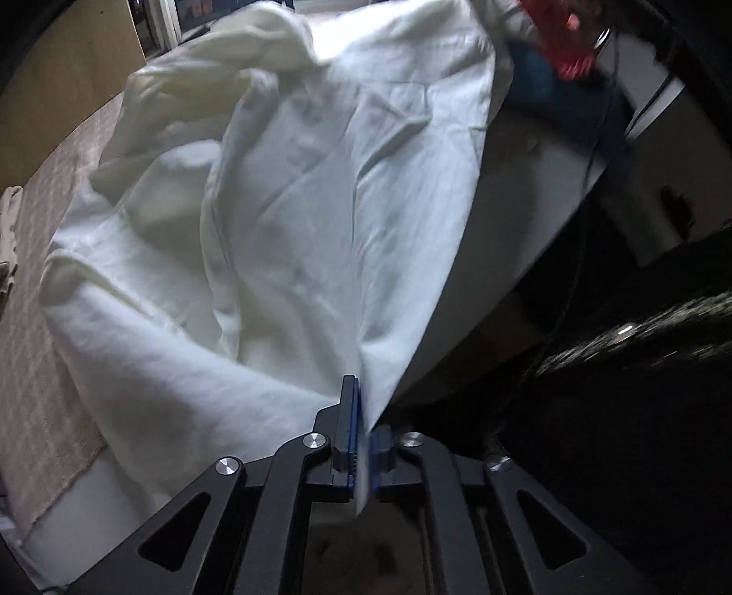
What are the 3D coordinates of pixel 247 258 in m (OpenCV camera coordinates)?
(-0.081, -0.034, 0.187)

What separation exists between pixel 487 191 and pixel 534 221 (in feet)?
0.160

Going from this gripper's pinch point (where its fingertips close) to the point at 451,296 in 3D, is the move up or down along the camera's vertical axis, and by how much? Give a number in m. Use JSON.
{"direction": "up", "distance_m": 0.041}

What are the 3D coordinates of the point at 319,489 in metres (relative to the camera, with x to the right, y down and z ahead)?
(-0.012, 0.051, 0.066)

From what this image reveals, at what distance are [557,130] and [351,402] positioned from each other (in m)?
0.421

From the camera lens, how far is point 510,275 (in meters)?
0.180

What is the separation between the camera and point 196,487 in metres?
0.054

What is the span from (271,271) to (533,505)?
18.9 cm

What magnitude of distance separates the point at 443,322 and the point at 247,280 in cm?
13.2

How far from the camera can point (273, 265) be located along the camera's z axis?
18.7 cm

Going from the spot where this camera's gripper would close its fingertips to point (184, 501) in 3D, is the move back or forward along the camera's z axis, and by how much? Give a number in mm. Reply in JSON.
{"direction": "back", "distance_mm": 82}

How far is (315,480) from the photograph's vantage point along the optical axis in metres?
0.067

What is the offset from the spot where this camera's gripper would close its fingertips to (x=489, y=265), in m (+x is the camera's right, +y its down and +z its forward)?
(0.088, -0.063, 0.050)

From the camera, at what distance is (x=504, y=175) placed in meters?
0.214

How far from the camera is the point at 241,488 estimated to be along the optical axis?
0.061 meters

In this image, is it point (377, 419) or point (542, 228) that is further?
point (542, 228)

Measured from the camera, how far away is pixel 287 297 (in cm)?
18.2

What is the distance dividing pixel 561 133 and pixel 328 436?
1.430 ft

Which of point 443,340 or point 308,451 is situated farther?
point 443,340

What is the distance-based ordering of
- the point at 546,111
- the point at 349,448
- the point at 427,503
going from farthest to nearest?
the point at 546,111, the point at 349,448, the point at 427,503

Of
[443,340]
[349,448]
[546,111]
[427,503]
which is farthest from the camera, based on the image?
[546,111]

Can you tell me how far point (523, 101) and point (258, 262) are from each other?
1.162ft

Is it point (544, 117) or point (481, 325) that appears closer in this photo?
point (481, 325)

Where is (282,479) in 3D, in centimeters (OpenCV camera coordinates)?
(-2.1, 4.5, 6.1)

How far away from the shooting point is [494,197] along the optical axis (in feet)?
0.663

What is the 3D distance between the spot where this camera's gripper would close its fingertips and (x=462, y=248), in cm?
11.4

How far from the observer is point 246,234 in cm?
18.9
